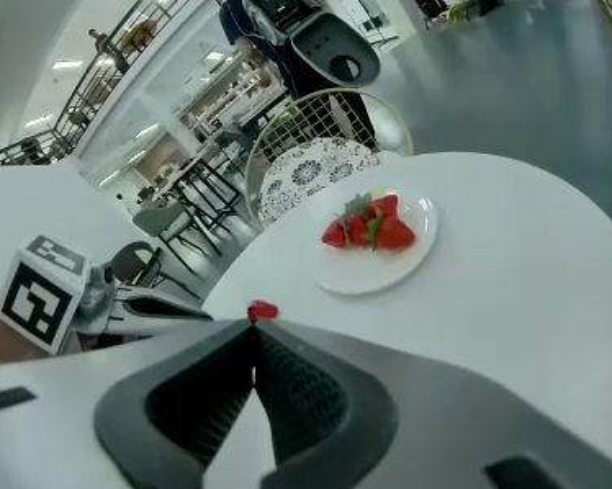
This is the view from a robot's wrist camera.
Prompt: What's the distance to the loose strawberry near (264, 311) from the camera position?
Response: 27.9 cm

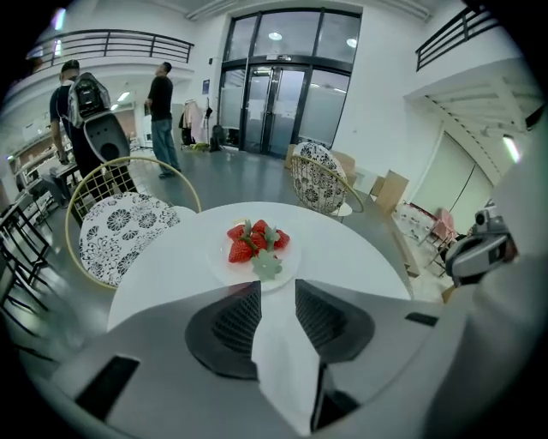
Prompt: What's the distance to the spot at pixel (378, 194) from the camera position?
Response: 266.2 cm

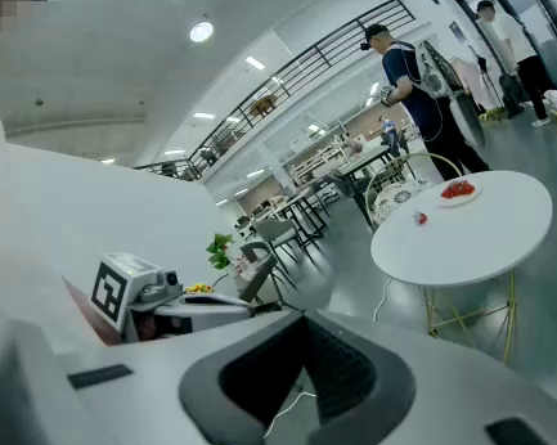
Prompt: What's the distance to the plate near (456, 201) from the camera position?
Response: 41.2 cm

